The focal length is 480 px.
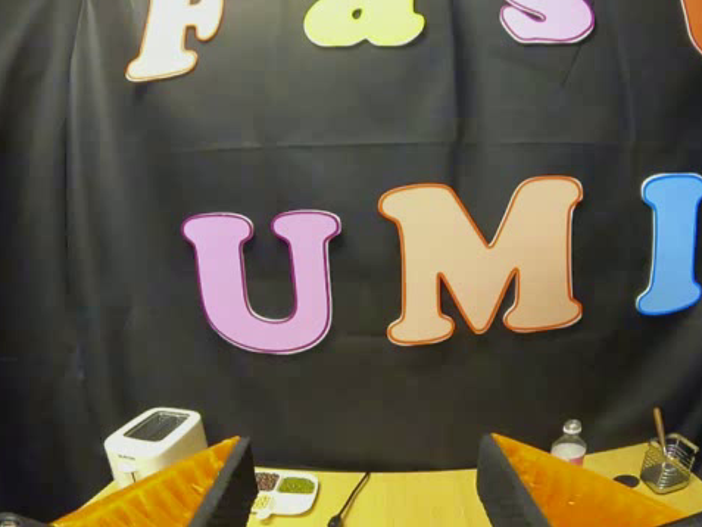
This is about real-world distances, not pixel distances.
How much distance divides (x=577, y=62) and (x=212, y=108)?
662 millimetres

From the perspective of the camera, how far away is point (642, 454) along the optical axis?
738mm

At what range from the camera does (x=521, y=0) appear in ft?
2.218

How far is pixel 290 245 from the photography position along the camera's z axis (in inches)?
31.16

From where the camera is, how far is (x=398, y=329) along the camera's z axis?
786 mm

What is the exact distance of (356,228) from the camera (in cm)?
77.7

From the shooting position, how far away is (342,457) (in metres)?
0.850

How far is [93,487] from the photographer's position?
84.8cm

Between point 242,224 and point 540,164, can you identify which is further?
point 242,224

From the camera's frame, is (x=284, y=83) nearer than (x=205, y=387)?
Yes

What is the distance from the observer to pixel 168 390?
2.885 ft

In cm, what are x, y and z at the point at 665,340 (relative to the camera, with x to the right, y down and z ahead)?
(59.9, 18.0, 74.6)

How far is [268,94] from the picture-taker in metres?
0.767

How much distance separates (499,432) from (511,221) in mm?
450

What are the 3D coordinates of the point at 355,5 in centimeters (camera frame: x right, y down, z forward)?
(0.6, -51.9, 72.0)

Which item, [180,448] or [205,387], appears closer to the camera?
[180,448]

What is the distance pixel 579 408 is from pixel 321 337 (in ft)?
1.687

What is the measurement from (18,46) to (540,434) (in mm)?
1399

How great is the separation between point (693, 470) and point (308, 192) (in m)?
1.000

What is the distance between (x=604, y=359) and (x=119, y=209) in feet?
3.207

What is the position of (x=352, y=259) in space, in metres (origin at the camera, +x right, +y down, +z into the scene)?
(0.002, -0.007, 0.786)
